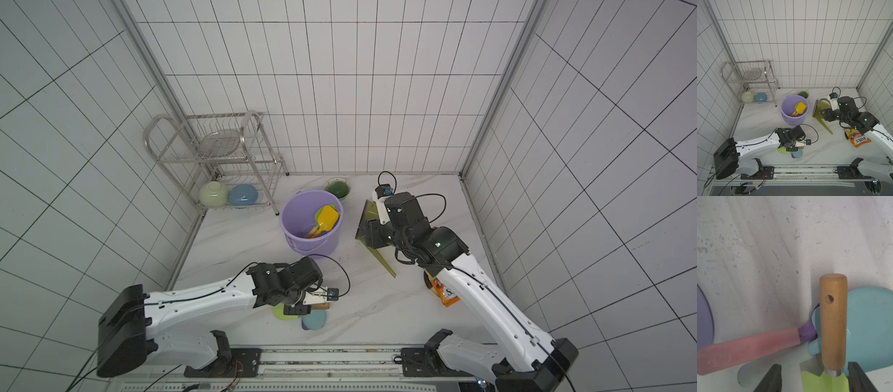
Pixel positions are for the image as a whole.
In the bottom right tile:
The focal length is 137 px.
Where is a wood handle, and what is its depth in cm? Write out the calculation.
Position in the image: (833, 320)
Edges: (820, 324), (846, 324)
Size in pixels = 846 - 820 = 26 px
Real size: about 2.1 cm
Depth = focal length * real size / size in pixels = 137 * 2.1 / 26 = 11.1 cm
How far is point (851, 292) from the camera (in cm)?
11.8
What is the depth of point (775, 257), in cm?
15.0
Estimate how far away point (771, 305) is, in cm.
16.5
